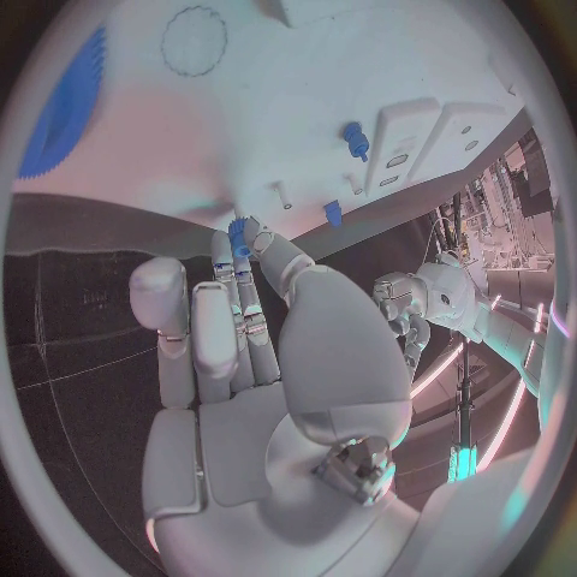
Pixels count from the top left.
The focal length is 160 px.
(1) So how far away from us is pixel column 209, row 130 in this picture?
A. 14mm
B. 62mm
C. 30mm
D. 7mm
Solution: B
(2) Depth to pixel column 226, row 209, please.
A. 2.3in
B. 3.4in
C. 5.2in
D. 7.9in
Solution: C
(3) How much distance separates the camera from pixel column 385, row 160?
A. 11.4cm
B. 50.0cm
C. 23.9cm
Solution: A
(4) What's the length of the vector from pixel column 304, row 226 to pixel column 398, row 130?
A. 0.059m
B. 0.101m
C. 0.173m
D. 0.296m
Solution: C
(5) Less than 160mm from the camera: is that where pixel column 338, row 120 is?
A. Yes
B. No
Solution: A
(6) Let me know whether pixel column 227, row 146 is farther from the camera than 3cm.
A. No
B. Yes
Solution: B
